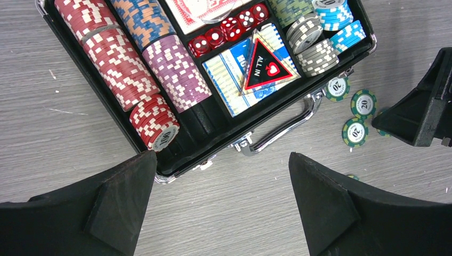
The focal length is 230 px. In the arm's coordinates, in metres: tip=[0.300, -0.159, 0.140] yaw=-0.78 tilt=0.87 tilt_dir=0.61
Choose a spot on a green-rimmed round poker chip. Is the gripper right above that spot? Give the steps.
Green-rimmed round poker chip: pixel (338, 85)
Going straight down, the gripper lands at: (205, 144)
Error right in the picture ~ 0.179 m
Error up in the picture ~ 0.071 m
Picture right, in the arm's axes = (cos(yaw), sin(yaw)) = (cos(-0.78), sin(-0.78)) = (0.711, -0.703)
Picture up, in the arm's axes = (-sin(yaw), cos(yaw)) = (0.703, 0.711)
Move = error right * picture right + error up * picture up = 0.179 * (0.711, -0.703) + 0.071 * (0.703, 0.711) = (0.177, -0.075) m
Target = tip + move = (0.300, -0.159) + (0.177, -0.075) = (0.477, -0.234) m
Distance to move = sqrt(0.177**2 + (-0.075)**2) = 0.192 m
Lined up (within 0.02 m)? 0.192 >= 0.02, so no
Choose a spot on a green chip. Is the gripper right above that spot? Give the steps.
Green chip: pixel (355, 129)
Going straight down, the gripper lands at: (205, 144)
Error right in the picture ~ 0.208 m
Error up in the picture ~ 0.014 m
Picture right, in the arm's axes = (cos(yaw), sin(yaw)) = (cos(-0.78), sin(-0.78)) = (0.711, -0.703)
Picture up, in the arm's axes = (-sin(yaw), cos(yaw)) = (0.703, 0.711)
Move = error right * picture right + error up * picture up = 0.208 * (0.711, -0.703) + 0.014 * (0.703, 0.711) = (0.158, -0.136) m
Target = tip + move = (0.300, -0.159) + (0.158, -0.136) = (0.458, -0.295) m
Distance to move = sqrt(0.158**2 + (-0.136)**2) = 0.208 m
Lined up (within 0.02 m)? 0.208 >= 0.02, so no
